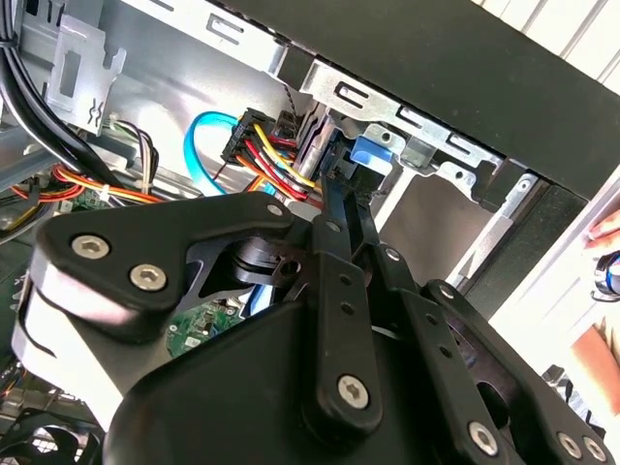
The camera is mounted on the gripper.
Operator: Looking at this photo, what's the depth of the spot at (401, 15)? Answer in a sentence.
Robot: The depth of the spot at (401, 15) is 12.0 centimetres.
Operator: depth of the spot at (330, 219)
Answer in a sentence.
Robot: The z-distance from the camera to the spot at (330, 219) is 12.9 centimetres.
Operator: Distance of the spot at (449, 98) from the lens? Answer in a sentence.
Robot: Measured from the camera, the spot at (449, 98) is 13.2 centimetres away.
